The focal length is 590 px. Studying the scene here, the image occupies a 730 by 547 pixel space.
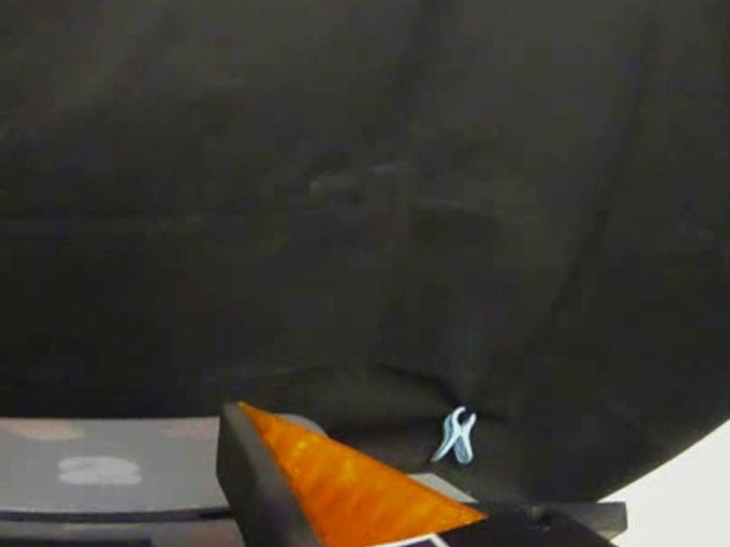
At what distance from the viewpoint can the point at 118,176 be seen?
2.250 ft

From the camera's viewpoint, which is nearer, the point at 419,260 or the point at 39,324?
the point at 39,324

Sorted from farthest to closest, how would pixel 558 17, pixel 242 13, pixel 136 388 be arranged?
pixel 136 388 > pixel 558 17 > pixel 242 13

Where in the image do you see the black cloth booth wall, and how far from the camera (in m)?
(165, 149), 0.685 m

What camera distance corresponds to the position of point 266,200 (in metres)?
0.796

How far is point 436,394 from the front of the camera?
131.5 centimetres

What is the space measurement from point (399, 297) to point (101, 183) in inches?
22.27

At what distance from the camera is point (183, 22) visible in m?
0.585

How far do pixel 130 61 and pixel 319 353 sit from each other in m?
0.676

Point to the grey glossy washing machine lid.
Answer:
(74, 474)

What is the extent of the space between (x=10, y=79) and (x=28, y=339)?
50.1cm

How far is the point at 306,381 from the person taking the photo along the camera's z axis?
44.09 inches

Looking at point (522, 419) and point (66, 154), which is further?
point (522, 419)

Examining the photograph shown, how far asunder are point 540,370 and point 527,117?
628mm

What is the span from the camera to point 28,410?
96.2 centimetres

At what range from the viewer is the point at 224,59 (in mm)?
634

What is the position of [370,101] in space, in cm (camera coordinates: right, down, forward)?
(1.7, -24.9, 75.1)

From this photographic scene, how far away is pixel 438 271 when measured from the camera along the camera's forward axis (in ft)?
3.371

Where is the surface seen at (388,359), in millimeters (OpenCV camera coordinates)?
(58, 192, 1174)
